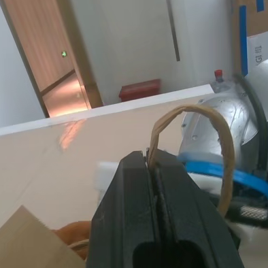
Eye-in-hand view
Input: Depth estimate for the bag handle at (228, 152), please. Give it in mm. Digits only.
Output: 88
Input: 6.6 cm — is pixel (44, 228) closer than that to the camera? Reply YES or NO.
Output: NO
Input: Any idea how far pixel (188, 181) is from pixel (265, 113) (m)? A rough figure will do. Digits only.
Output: 0.17
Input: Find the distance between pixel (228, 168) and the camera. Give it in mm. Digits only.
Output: 91
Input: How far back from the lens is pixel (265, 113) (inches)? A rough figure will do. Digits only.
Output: 9
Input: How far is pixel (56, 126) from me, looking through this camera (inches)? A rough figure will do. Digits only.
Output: 30
